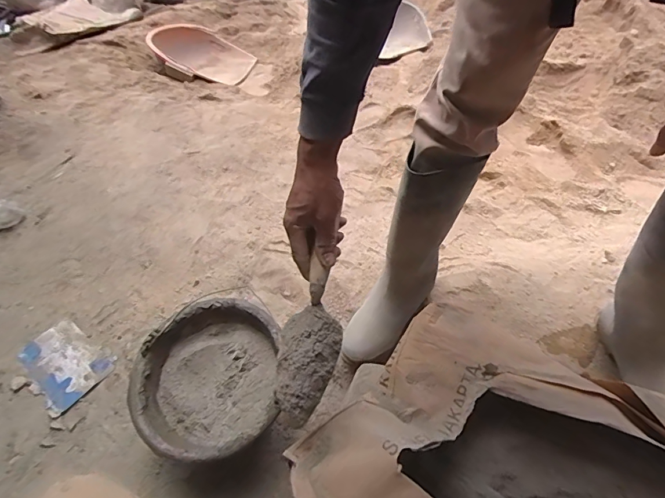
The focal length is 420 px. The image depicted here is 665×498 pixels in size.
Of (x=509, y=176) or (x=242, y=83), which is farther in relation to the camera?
(x=242, y=83)

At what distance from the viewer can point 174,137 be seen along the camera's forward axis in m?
1.411

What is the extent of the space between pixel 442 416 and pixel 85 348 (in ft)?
2.576

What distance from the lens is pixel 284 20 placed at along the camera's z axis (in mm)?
2419

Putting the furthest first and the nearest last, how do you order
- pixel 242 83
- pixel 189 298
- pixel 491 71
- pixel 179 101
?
pixel 242 83, pixel 179 101, pixel 189 298, pixel 491 71

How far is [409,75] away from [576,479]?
1332 millimetres

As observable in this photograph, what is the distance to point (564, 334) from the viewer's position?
2.634 feet

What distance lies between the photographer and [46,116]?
1513 mm

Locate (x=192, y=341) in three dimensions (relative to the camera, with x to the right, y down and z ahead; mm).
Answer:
(-245, 166, 763)

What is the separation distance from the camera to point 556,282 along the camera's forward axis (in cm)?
87.2

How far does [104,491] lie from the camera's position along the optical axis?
467 mm

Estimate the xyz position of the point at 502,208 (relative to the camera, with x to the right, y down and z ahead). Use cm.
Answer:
(46.0, -11.0, 109.2)

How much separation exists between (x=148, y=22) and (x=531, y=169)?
2.069m

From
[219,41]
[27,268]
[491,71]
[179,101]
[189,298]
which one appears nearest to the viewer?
[491,71]

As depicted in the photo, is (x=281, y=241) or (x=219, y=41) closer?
(x=281, y=241)

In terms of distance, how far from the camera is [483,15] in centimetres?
46.6

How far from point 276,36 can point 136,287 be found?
1761mm

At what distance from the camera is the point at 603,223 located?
1.029 metres

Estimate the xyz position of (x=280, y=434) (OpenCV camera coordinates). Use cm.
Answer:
(-9.3, 34.1, 77.5)

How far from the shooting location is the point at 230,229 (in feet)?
3.583

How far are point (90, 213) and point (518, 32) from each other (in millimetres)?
1152

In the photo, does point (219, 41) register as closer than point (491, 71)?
No

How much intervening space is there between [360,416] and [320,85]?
422 mm
